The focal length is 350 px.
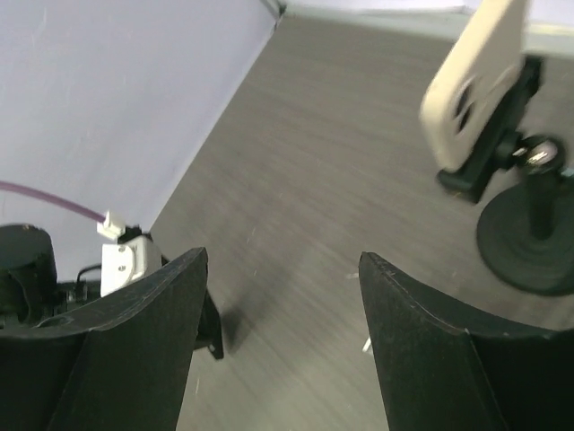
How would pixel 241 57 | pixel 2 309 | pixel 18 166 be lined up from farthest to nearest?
pixel 241 57, pixel 18 166, pixel 2 309

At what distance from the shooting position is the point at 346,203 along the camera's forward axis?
0.472m

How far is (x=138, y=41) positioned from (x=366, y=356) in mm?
613

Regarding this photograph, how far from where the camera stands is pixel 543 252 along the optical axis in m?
0.317

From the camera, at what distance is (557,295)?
0.315 metres

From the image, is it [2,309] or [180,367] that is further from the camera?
[2,309]

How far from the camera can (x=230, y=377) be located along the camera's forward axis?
0.488 m

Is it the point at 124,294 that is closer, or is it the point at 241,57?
the point at 124,294

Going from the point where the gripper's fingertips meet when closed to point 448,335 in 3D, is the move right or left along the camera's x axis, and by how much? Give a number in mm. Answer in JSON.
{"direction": "right", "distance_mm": 33}

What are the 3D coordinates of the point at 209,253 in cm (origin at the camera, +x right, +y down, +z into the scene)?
(-13.2, 6.5, 58.8)

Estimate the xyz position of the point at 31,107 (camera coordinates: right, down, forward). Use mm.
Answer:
(-409, -171, 553)

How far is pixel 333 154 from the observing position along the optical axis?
0.508 m

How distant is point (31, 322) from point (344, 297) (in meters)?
0.324

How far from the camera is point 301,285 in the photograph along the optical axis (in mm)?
471

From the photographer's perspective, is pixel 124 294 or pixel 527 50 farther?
pixel 527 50

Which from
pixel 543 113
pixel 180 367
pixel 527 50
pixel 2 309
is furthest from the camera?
pixel 527 50

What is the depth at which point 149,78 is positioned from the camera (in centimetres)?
64.4

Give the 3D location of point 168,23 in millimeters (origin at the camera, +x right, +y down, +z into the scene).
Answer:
(-214, -340, 620)

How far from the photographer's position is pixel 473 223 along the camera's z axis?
0.376m

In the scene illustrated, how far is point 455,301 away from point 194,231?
1.900ft

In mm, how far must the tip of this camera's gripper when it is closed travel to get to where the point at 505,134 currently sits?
161

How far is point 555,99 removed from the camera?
1.205 ft

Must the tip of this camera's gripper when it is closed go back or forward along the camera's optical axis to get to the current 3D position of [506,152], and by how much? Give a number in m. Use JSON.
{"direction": "forward", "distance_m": 0.062}

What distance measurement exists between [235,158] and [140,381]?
56.5cm

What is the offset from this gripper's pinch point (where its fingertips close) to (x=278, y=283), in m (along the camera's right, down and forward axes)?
(-0.011, 0.078, 0.343)

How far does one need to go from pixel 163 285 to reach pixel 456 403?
76 millimetres

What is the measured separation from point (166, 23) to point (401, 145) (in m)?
0.470
